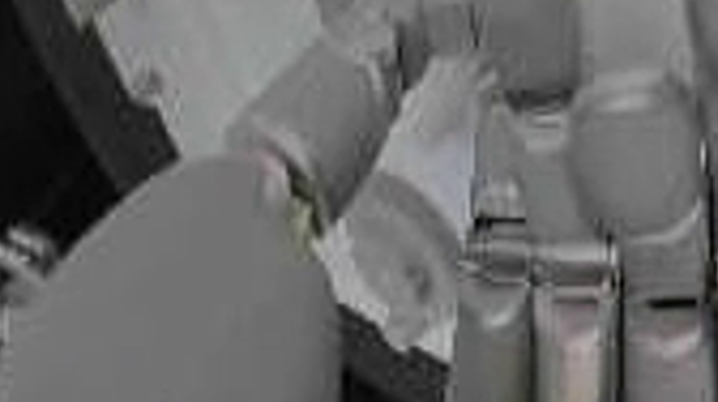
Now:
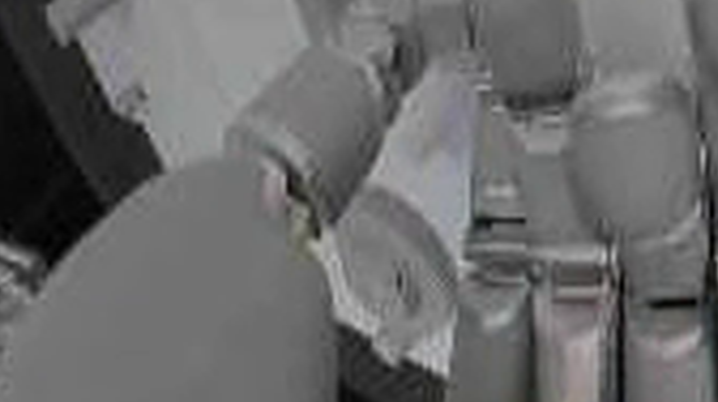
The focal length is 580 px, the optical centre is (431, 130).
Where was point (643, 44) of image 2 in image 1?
[643, 41]
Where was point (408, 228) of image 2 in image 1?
[417, 215]
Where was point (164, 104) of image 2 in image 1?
[179, 89]
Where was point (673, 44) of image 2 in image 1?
[672, 41]
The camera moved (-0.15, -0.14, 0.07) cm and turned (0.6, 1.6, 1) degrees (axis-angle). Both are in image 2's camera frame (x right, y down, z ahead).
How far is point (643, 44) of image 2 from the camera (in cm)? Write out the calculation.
In image 1: (643, 41)
Lens distortion: too large to triangulate
Estimated depth ≈ 12.8 cm
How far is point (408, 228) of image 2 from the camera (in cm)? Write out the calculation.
In image 1: (417, 215)
Lens distortion: too large to triangulate
Estimated depth ≈ 21.0 cm
